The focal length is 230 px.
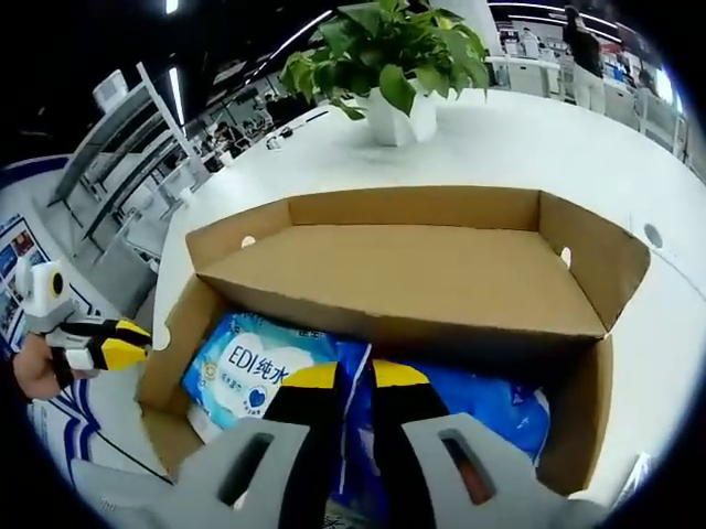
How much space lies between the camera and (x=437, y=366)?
0.357 feet

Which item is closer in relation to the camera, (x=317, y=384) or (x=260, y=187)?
(x=317, y=384)

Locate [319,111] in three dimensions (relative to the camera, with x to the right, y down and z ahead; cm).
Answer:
(-18.8, -80.5, 106.9)

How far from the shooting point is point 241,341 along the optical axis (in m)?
0.18

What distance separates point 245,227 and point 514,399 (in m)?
0.27

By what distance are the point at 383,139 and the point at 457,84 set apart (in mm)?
190

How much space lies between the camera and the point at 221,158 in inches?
40.50

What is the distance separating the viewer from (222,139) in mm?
4112

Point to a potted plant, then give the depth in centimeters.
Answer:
[386,61], 24.5 centimeters

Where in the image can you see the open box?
(574, 254)

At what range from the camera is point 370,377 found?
11.4cm

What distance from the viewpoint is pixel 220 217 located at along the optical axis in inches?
21.17

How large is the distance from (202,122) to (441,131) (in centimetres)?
614.9

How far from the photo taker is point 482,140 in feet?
1.06

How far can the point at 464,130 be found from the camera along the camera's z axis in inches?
14.51

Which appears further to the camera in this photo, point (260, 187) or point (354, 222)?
point (260, 187)

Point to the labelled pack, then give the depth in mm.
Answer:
(259,364), 153 mm

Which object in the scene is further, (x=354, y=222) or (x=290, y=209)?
(x=290, y=209)

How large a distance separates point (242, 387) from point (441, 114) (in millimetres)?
640

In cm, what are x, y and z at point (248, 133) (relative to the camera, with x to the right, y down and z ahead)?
(-241.3, -289.7, 437.4)
